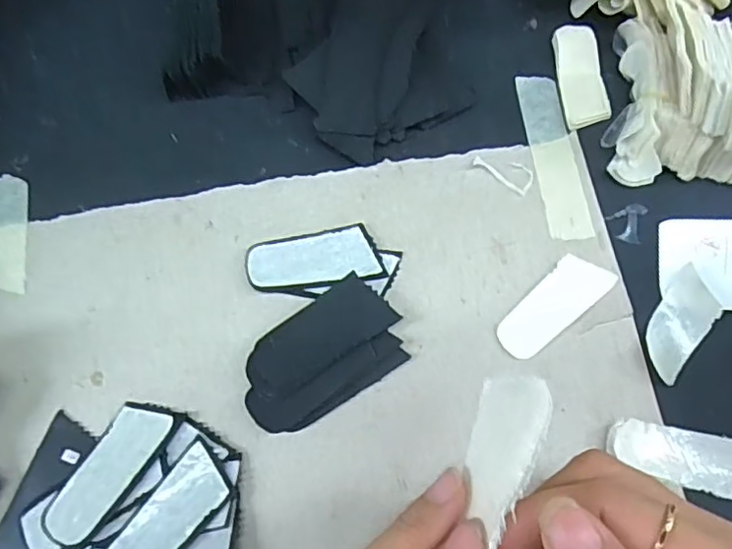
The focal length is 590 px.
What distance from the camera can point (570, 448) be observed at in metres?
0.293

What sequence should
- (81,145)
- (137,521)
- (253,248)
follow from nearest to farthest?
(137,521) < (253,248) < (81,145)

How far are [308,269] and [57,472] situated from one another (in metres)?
0.158

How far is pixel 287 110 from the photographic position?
0.355 meters

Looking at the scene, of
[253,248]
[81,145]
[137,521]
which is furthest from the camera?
[81,145]

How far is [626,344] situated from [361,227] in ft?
0.504

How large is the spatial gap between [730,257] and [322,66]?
0.251 m

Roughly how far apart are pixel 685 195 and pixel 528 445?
8.65 inches

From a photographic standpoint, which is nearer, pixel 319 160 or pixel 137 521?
pixel 137 521

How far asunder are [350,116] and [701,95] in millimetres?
184

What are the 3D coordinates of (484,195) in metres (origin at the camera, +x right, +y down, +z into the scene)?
(0.068, -0.045, 0.336)

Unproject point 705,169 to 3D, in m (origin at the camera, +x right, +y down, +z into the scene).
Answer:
(0.193, -0.060, 0.328)

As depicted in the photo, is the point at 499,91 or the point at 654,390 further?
the point at 499,91

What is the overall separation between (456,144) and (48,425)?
26.5cm

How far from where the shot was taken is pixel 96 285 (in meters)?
0.330

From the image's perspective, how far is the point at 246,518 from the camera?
0.954 ft

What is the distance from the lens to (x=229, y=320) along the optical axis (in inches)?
12.55

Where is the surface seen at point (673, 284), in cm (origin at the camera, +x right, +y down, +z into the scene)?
(16.4, 0.5, 30.9)

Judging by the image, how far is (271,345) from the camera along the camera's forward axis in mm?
305

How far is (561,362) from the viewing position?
1.001 ft

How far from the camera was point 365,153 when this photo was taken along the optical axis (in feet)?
1.114

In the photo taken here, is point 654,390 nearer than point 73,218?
Yes

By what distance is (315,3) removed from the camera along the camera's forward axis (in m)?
0.356
